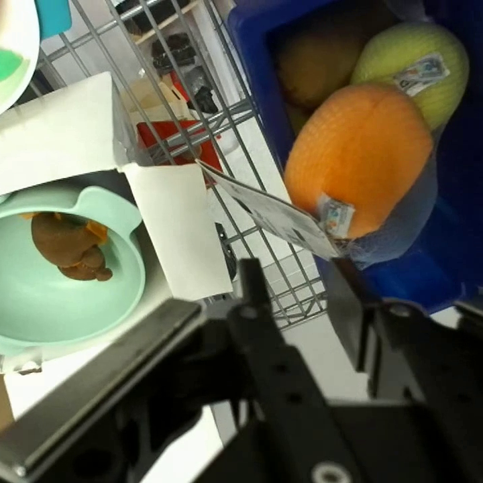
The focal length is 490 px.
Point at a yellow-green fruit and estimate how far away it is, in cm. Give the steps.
Location: (424, 50)
Endpoints: (370, 40), (463, 94)
Apparent span = √((463 − 370)² + (94 − 40)²) = 108 px
Physical span ≈ 5.7 cm
Depth = focal length × physical span / apparent span = 490 × 5.7 / 108 = 25.9 cm
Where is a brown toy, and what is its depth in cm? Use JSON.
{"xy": [64, 244], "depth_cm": 29.8}
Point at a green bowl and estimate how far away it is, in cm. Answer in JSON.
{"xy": [21, 308], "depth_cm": 33.9}
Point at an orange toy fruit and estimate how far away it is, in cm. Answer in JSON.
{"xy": [357, 160], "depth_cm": 22.1}
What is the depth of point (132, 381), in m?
0.098
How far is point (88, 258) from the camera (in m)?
0.311
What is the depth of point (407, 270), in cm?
46.7
